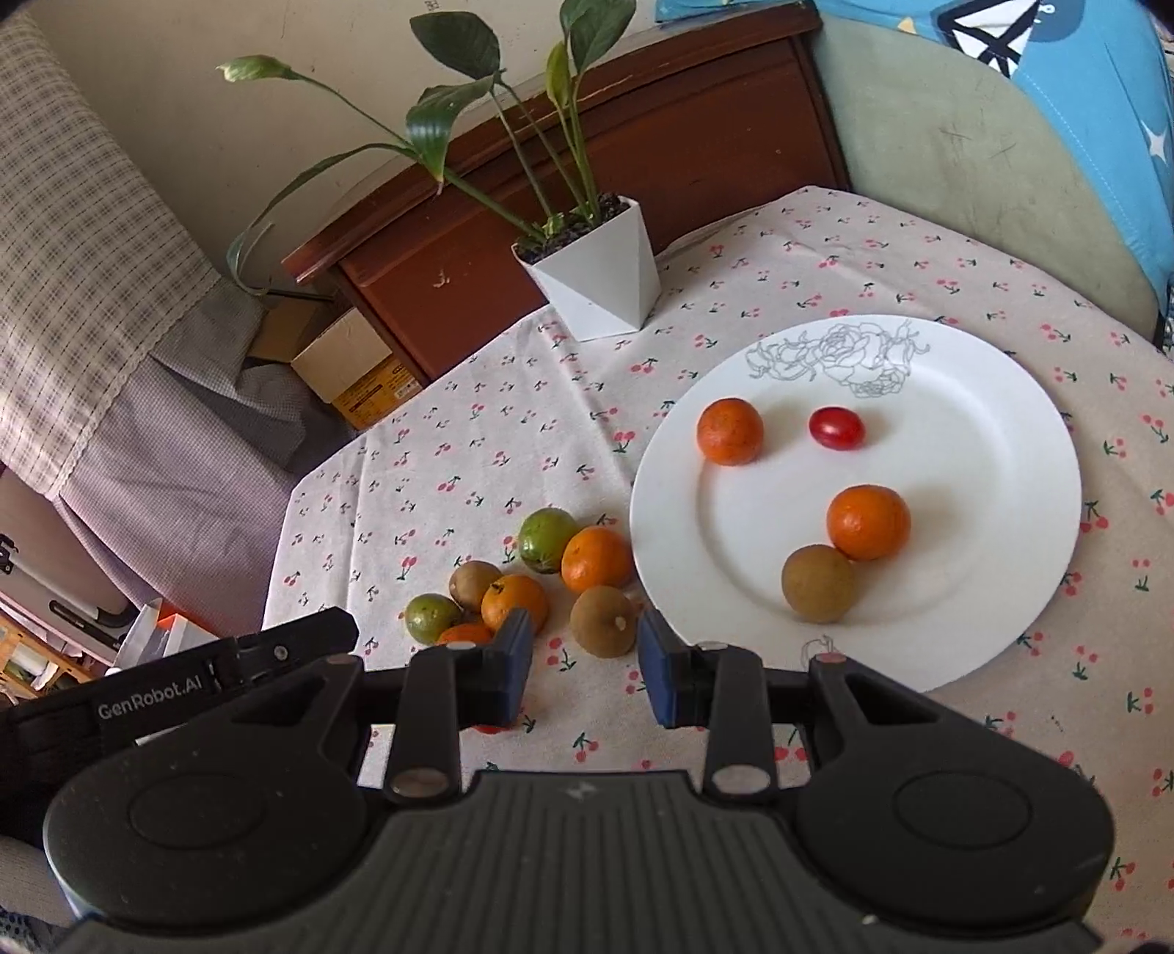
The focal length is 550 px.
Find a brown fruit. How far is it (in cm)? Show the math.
Pixel: (604, 621)
Endpoints: (602, 585), (602, 658)
Apparent size = 658 - 585 = 73 px
Real size ~ 3.0 cm
Depth = focal length * real size / apparent size = 550 * 3.0 / 73 = 22.6 cm
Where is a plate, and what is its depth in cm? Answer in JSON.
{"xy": [1013, 412], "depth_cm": 18.4}
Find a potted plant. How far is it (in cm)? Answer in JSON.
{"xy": [599, 272], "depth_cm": 35.1}
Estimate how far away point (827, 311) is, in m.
0.301
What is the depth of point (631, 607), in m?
0.224
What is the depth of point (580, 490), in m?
0.301
